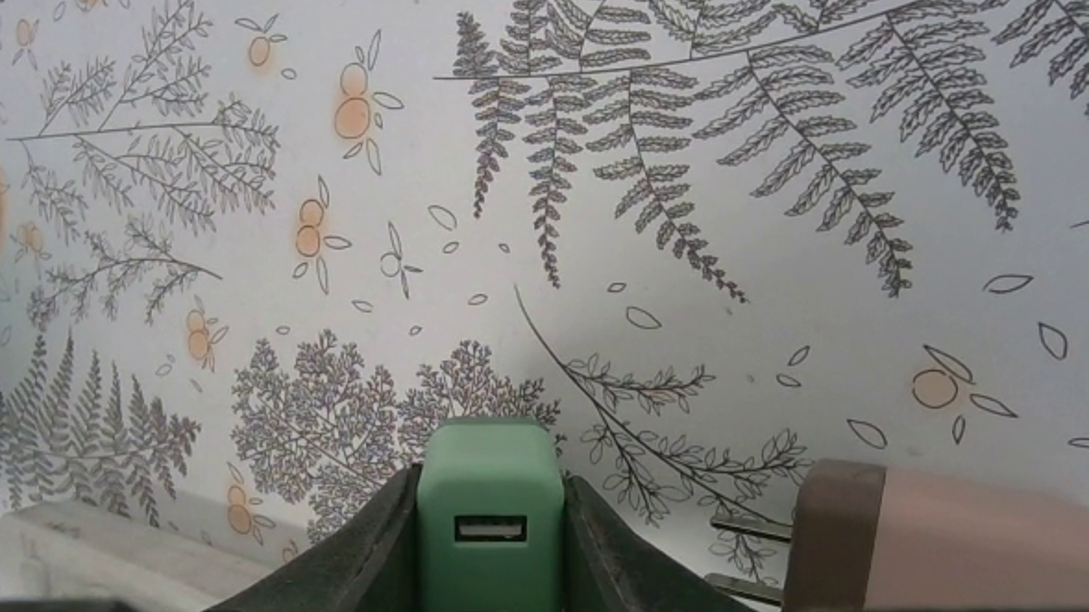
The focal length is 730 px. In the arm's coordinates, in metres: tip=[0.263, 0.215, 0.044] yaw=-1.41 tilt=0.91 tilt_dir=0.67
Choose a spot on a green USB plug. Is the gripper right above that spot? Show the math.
Green USB plug: pixel (492, 546)
Going straight down, the gripper lands at: (566, 465)
Offset right in the image ≈ 0.015 m (measured in the arm's xy plane; from this camera angle, the point appears left of the landing spot)
Offset up in the image ≈ -0.003 m
Image right, in the arm's axes = (cos(yaw), sin(yaw)) = (cos(-1.41), sin(-1.41)) = (0.160, -0.987)
Image up, in the arm's axes = (-sin(yaw), cos(yaw)) = (0.987, 0.160)
Move = offset right × image right + offset up × image up = 0.015 × (0.160, -0.987) + (-0.003) × (0.987, 0.160) = (-0.001, -0.015) m
Target = tip + move = (0.263, 0.215) + (-0.001, -0.015) = (0.262, 0.200) m
Distance to move = √((-0.001)² + (-0.015)²) = 0.015 m
Lined up (within 0.02 m)? 0.015 < 0.02, so yes
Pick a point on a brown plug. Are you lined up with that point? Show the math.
Brown plug: pixel (886, 540)
Going straight down, the gripper lands at: (566, 465)
Offset right in the image ≈ 0.072 m
Offset up in the image ≈ -0.001 m
Image right, in the arm's axes = (cos(yaw), sin(yaw)) = (cos(-1.41), sin(-1.41)) = (0.160, -0.987)
Image up, in the arm's axes = (-sin(yaw), cos(yaw)) = (0.987, 0.160)
Move = offset right × image right + offset up × image up = 0.072 × (0.160, -0.987) + (-0.001) × (0.987, 0.160) = (0.011, -0.071) m
Target = tip + move = (0.263, 0.215) + (0.011, -0.071) = (0.274, 0.144) m
Distance to move = √(0.011² + (-0.071)²) = 0.072 m
Lined up (within 0.02 m)? 0.072 ≥ 0.02, so no
